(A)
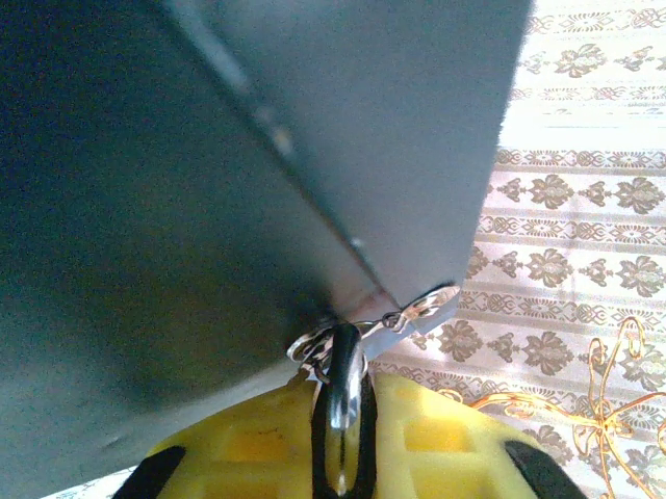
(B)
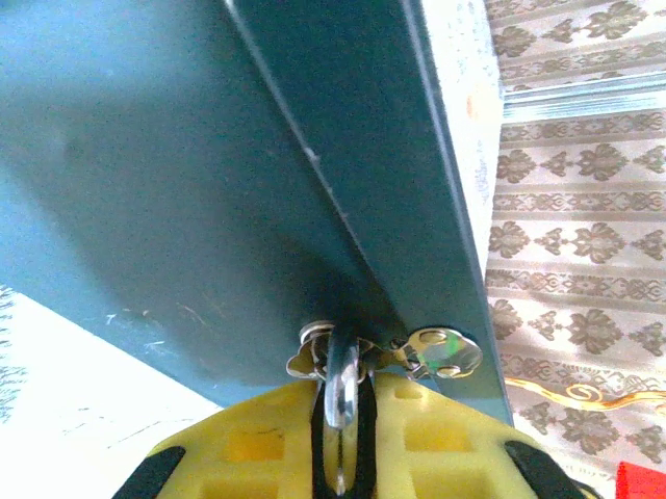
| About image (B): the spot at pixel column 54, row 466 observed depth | 118 millimeters |
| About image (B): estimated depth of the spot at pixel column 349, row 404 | 62 millimeters |
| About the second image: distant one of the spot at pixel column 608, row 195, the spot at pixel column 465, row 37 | the spot at pixel column 608, row 195 |
